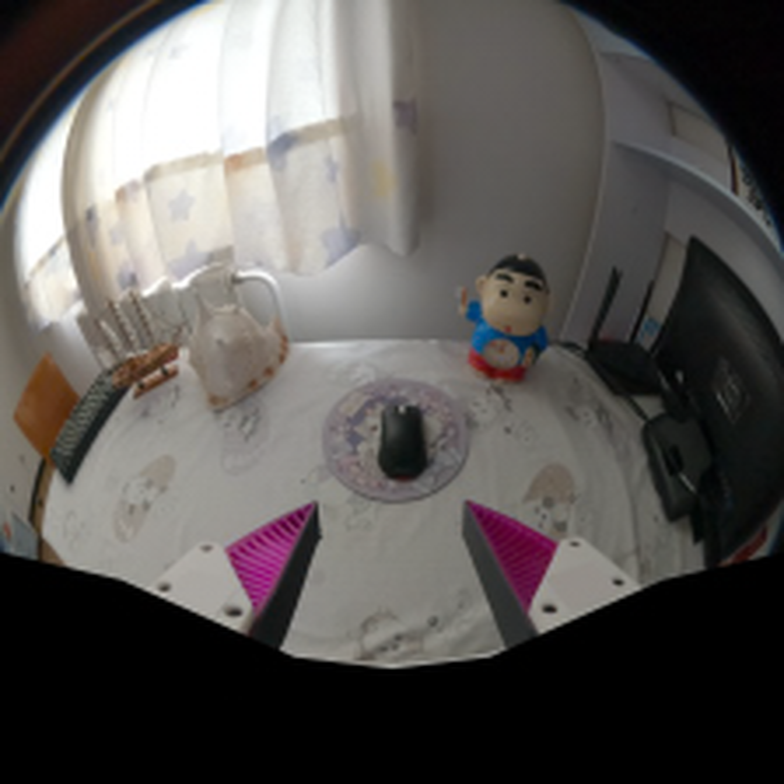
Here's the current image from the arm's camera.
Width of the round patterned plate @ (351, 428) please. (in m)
0.220
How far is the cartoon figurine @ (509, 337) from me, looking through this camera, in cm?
47.0
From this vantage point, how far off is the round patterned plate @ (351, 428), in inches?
18.5
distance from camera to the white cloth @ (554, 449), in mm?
443
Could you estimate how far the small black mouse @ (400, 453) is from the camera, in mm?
417
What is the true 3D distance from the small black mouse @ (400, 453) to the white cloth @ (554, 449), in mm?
254
